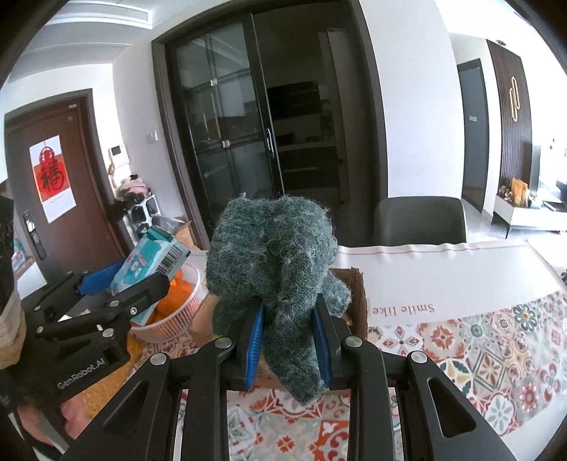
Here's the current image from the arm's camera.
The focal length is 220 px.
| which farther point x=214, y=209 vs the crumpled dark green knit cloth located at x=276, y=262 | point x=214, y=209 |
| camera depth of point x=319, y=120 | 2.89 meters |
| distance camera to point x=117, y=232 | 1.59 meters |
